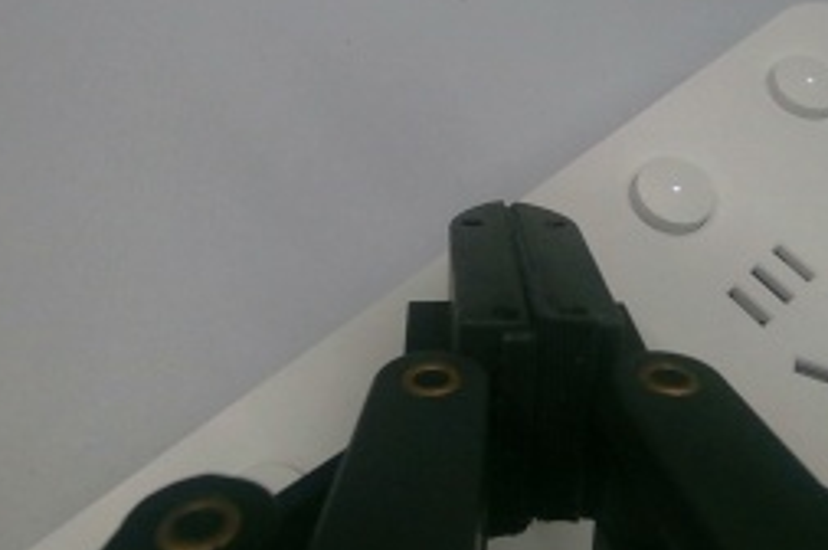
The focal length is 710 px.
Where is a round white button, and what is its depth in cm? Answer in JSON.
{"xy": [672, 194], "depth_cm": 12.6}
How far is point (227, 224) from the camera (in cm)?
15.6
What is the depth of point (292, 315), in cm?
14.6
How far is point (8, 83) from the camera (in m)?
0.17
